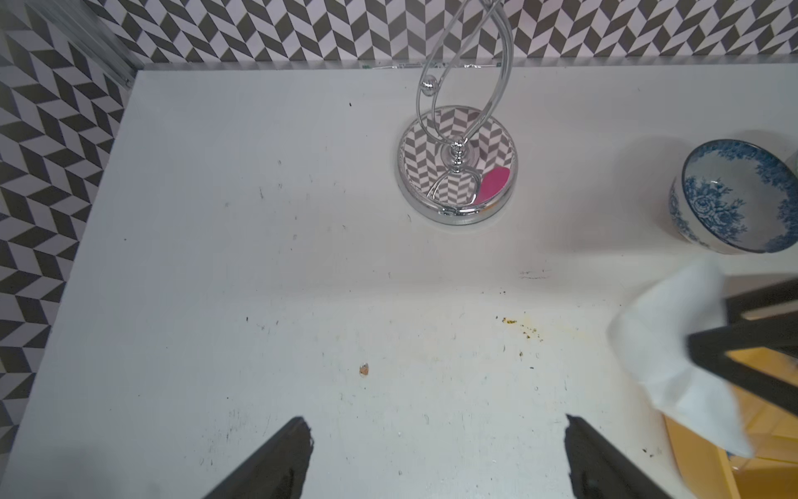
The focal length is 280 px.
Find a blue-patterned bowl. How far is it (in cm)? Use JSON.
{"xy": [734, 194], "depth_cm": 31.6}
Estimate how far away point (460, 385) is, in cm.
28.0
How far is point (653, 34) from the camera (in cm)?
38.6
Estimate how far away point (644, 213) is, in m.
0.33
